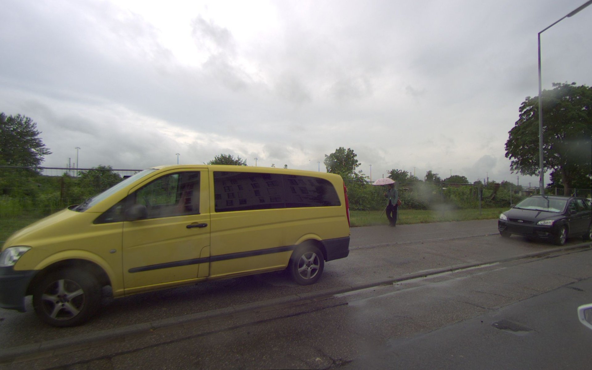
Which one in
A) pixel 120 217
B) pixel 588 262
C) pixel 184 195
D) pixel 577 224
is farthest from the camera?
pixel 577 224

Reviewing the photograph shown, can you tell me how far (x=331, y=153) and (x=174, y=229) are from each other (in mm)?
76109

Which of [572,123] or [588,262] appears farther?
[572,123]

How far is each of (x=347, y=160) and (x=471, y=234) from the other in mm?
67735

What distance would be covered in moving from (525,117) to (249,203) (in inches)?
2081

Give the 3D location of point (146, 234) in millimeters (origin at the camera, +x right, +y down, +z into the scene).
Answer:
(-1870, 561, 3739)

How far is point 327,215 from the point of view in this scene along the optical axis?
5268 millimetres

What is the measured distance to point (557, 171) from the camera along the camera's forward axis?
42770mm

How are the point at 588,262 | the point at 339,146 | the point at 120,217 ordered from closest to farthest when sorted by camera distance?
the point at 120,217 < the point at 588,262 < the point at 339,146

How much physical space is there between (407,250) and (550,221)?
5156 mm

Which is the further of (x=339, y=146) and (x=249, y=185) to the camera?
(x=339, y=146)

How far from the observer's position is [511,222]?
1004cm

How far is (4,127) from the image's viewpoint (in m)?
51.3

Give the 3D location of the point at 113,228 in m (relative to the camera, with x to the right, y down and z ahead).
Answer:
(-2.18, 0.47, 3.59)

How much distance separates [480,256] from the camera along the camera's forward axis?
24.7ft

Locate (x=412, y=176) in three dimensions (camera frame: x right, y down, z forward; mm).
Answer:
(20993, -1890, 55737)

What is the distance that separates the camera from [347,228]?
5.39m

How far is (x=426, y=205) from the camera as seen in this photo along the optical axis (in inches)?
1064

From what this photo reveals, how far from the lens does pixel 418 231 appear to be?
1101 cm

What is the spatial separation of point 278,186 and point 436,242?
21.4 ft

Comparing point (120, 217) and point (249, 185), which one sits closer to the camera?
point (120, 217)

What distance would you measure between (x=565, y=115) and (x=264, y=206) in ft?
156

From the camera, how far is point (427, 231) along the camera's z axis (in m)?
11.2
